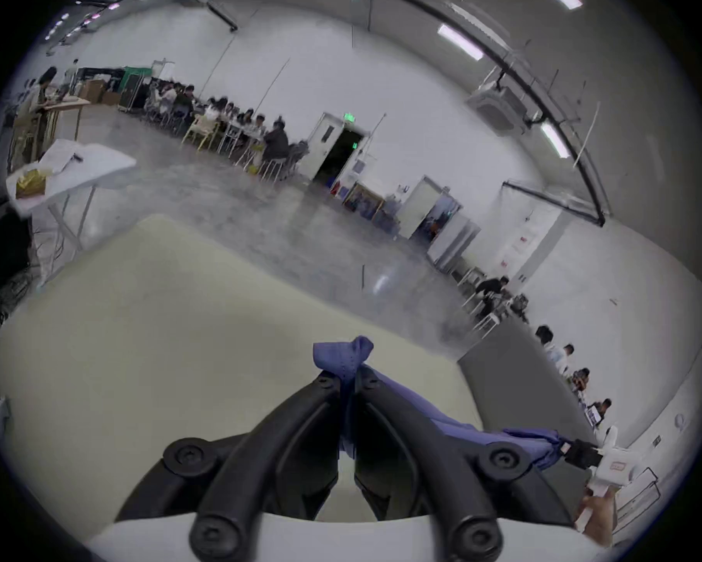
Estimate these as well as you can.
What distance is pixel [474, 190] from the camera at, in centimeters?

620

What distance is pixel [476, 158] from the camera at, in centimeters?

566

What distance is pixel [167, 192] from the camera at, in centimeters?

171

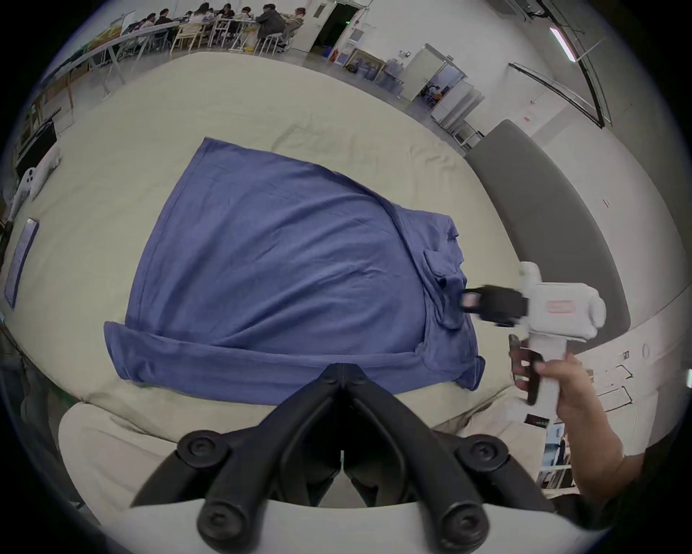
What distance is pixel [342, 298] from the camera at, in centimeters?

27

What distance is pixel [405, 319] from the camera at, in centimeters?

30

What distance is pixel [480, 178] from the camera at, in centimeters?

110

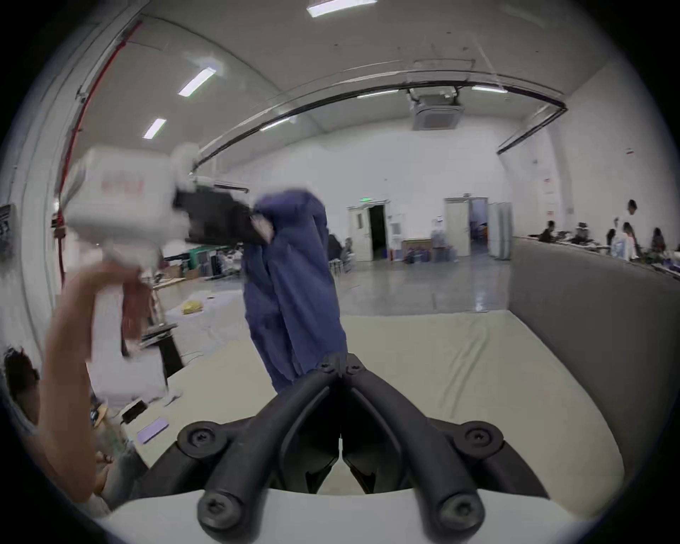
What distance is pixel [436, 321] from the camera at, in centimeters?

120

What distance is pixel [373, 199] from the camera at, in centimeters?

698

What distance is pixel [306, 173] from the camera at, in centimeters?

746

